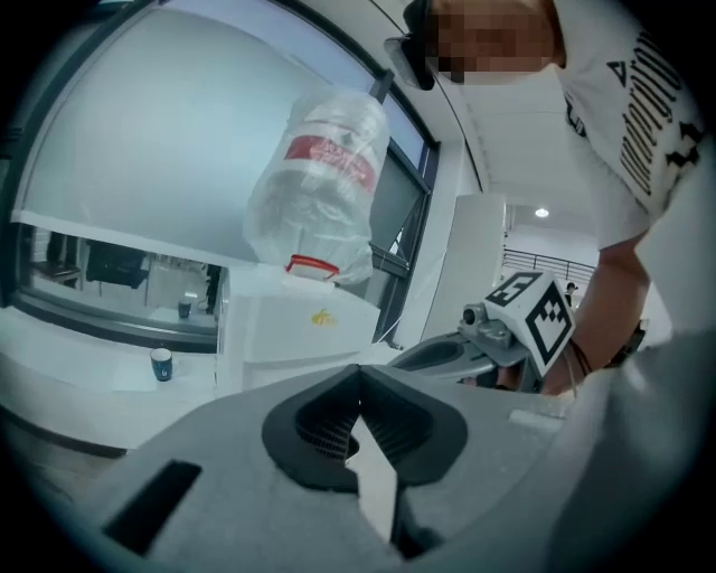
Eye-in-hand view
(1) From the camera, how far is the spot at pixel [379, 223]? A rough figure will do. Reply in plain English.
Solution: From the viewpoint of this photo, the spot at pixel [379, 223] is 52 inches away.
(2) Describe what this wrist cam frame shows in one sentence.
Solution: A fisheye view over a grey gripper shows a white water dispenser with a plastic-wrapped bottle on top by a window, a cup on the ledge, and a person at the right beside a second gripper.
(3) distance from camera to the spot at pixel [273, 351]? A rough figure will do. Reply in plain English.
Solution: Along the camera's viewing axis, the spot at pixel [273, 351] is 9 inches out.
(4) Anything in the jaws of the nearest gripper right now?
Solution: No, nothing held
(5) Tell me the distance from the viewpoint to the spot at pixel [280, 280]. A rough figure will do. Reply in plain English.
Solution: The spot at pixel [280, 280] sits 11 inches from the camera.
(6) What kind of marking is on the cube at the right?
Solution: Black-and-white square fiducial markers
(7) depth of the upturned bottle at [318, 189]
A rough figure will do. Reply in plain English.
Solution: By my estimate, the upturned bottle at [318, 189] is 11 inches from the camera.
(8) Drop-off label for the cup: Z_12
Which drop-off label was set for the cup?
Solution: Z_12
